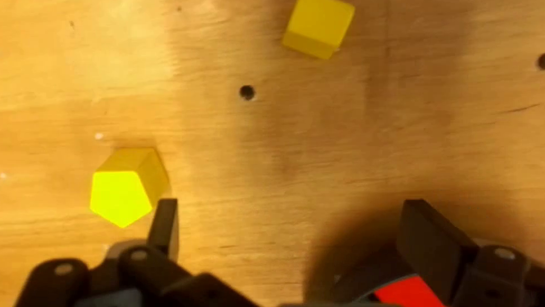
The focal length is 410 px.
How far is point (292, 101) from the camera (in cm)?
24.4
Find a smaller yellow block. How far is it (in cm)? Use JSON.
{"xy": [320, 24], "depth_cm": 20.7}
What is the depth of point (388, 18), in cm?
21.9
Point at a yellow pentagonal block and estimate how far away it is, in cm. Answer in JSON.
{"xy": [128, 189], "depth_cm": 23.7}
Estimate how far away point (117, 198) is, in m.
0.24
